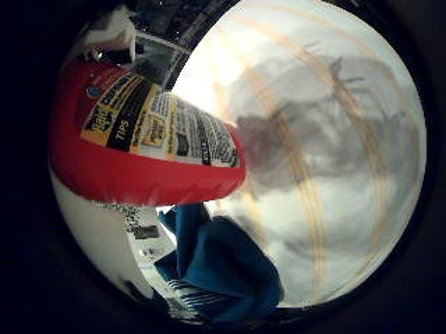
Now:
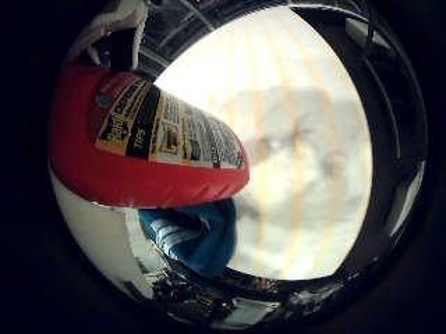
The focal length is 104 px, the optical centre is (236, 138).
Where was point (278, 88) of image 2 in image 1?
[283, 48]
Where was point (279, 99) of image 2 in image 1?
[295, 59]
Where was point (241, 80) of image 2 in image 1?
[229, 69]
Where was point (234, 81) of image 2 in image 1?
[222, 76]
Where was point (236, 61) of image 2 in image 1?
[218, 57]
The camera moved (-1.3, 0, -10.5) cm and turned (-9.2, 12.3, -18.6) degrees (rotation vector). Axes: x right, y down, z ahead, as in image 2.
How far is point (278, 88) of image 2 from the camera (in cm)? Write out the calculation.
In image 1: (283, 48)
Lens distortion: too large to triangulate
Depth ≈ 19.7 cm
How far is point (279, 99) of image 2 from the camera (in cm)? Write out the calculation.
In image 1: (295, 59)
Lens distortion: too large to triangulate
Depth ≈ 19.2 cm
